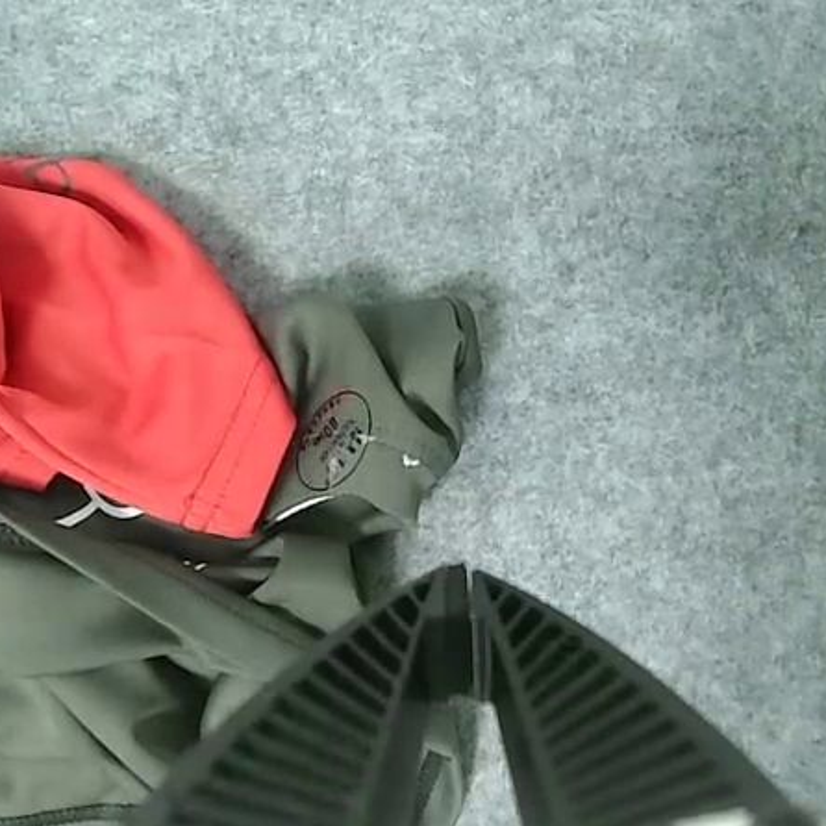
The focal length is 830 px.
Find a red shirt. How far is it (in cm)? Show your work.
Location: (99, 356)
Edges: (111, 169), (111, 495)
Size in the image = 495 − 169 = 326 px
Actual size ≈ 9.6 cm
Distance = focal length × actual size / size in the image = 830 × 9.6 / 326 = 24.4 cm
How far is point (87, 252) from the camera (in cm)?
23.6
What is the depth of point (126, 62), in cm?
26.1
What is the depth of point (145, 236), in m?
0.240
